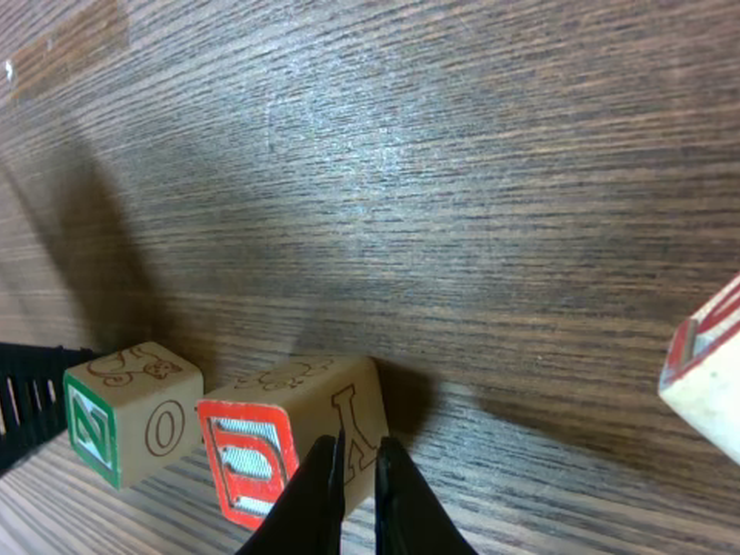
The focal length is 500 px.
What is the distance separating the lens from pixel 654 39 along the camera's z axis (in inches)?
2.90

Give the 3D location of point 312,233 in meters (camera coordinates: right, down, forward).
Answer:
(-0.014, -0.010, 0.120)

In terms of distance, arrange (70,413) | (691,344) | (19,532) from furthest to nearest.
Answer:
(19,532), (70,413), (691,344)

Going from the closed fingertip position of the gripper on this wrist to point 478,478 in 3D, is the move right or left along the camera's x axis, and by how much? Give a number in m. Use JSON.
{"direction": "right", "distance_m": 0.025}

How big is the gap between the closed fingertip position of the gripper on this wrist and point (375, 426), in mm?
18

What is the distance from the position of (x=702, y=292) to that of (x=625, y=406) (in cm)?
2.3

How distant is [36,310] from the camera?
0.22 metres

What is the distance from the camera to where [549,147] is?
8.5 centimetres

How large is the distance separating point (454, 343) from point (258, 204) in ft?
0.20

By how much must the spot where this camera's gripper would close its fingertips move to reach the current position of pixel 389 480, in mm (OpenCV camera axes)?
(5, -4, -20)

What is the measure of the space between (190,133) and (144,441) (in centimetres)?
9.0

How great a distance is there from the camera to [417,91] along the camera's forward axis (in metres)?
0.10

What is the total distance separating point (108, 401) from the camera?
0.14 m

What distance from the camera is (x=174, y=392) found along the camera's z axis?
14.9 centimetres

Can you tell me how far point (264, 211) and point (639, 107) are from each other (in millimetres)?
85

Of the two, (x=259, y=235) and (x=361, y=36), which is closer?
(x=361, y=36)

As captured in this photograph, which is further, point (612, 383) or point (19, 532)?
point (19, 532)

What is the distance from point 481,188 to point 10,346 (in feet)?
0.53

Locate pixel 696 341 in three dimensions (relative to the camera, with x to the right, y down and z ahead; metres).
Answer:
(0.040, 0.008, 0.062)

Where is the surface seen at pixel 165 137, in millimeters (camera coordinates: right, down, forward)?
(-60, -41, 144)

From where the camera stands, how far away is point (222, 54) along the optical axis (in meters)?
0.12

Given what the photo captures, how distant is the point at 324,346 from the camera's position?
125 mm

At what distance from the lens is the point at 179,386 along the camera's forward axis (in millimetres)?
150

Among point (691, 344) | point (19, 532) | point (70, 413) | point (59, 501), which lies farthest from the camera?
point (19, 532)

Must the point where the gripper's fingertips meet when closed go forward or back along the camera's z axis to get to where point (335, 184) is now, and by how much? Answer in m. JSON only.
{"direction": "forward", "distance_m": 0.018}

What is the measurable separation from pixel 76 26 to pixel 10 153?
0.08 m

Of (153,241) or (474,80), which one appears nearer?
(474,80)
